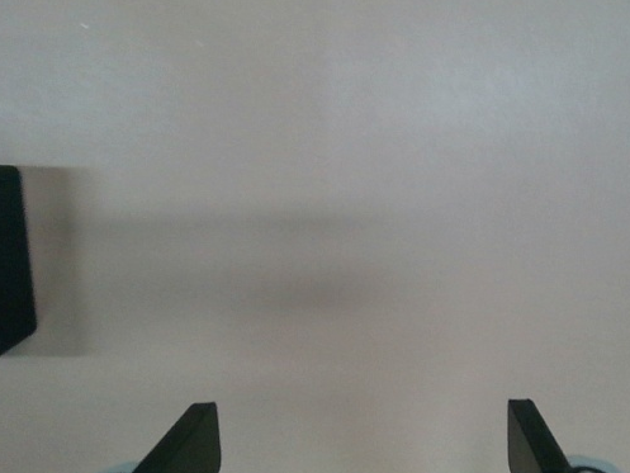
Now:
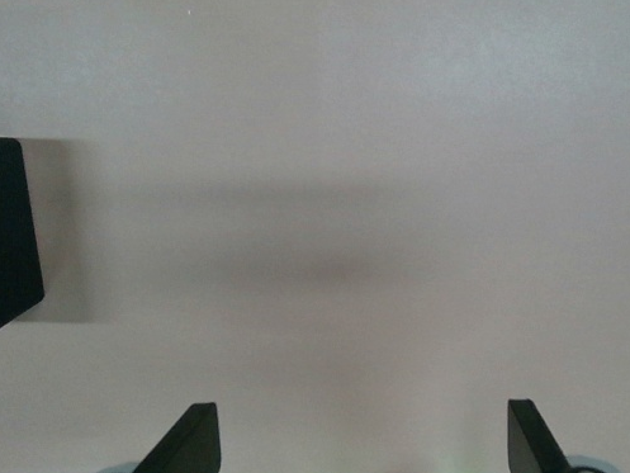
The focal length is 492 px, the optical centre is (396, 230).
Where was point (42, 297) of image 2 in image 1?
[34, 329]
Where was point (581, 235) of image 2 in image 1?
[584, 264]
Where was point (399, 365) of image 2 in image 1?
[405, 396]
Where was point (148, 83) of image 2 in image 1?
[156, 111]
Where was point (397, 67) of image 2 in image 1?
[405, 100]
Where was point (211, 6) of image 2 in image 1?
[221, 38]
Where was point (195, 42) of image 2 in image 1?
[205, 72]
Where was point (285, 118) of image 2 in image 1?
[294, 148]
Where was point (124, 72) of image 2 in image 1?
[131, 101]
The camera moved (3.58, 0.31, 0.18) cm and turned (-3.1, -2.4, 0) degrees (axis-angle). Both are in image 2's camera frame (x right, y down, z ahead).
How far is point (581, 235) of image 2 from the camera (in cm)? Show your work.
Same point in image 1: (584, 264)
Lens distortion: small
Without the rotation = (584, 264) rotated by (3.1, 2.4, 0) degrees = (608, 238)
Disparity in x = 608 - 581 = 27 px
Pixels from centre = 608 - 396 = 212 px
Depth = (focal length · move right - pixels from centre · move ahead) / disparity = (492 · 3.58 - 212 · 0.18) / 27 = (1761.36 - 38.16) / 27 = 1723.2 / 27 = 63.8 cm
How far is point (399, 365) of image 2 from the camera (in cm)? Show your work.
Same point in image 1: (405, 396)
Lens distortion: small
Without the rotation = (405, 396) rotated by (3.1, 2.4, 0) degrees = (425, 367)
Disparity in x = 425 - 399 = 26 px
Pixels from centre = 425 - 396 = 29 px
Depth = (focal length · move right - pixels from centre · move ahead) / disparity = (492 · 3.58 - 29 · 0.18) / 26 = (1761.36 - 5.22) / 26 = 1756.14 / 26 = 67.5 cm
